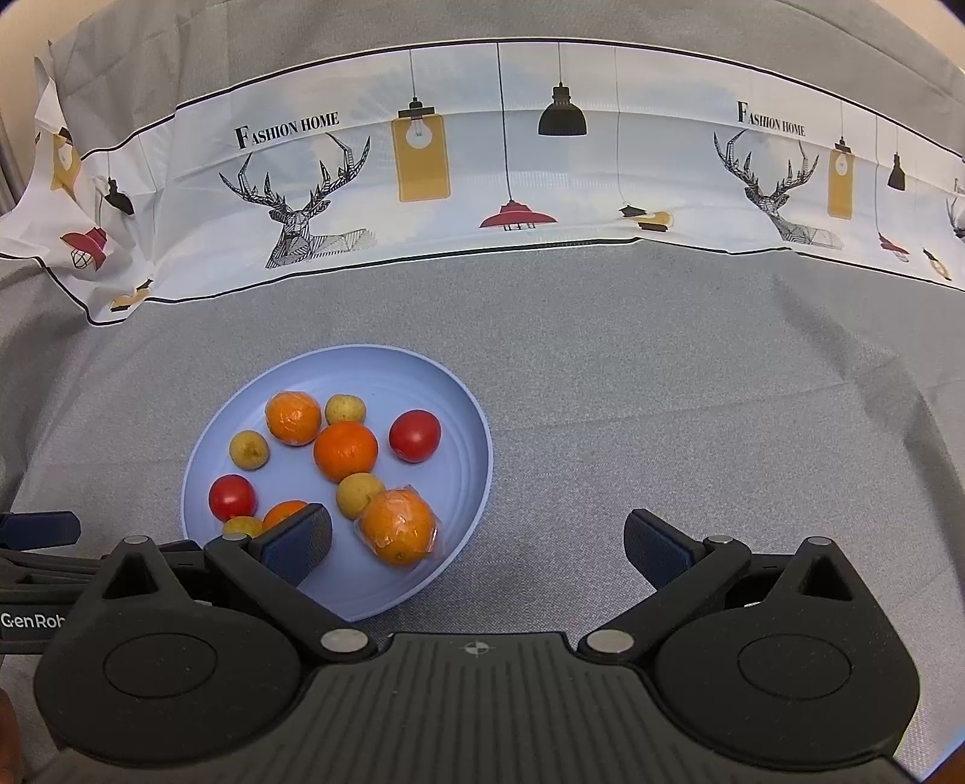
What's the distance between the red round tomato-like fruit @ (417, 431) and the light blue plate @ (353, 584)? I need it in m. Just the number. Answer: 0.096
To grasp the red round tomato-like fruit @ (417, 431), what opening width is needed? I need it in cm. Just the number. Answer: 3.0
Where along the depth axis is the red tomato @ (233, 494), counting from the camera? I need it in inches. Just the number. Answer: 9.4
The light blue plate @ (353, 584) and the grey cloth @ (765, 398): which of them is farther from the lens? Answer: grey cloth
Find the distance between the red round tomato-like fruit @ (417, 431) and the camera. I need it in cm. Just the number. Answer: 26.4
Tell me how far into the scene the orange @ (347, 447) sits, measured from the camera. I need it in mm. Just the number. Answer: 254
